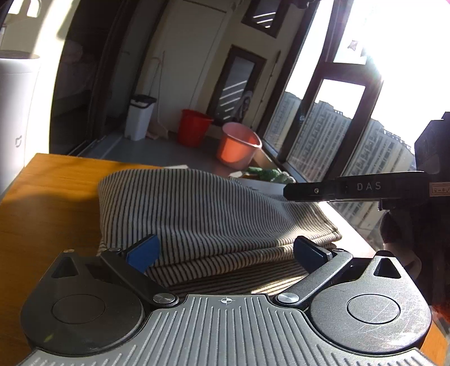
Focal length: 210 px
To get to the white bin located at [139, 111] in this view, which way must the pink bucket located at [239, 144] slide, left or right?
left
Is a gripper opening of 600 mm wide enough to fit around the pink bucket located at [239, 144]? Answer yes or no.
yes
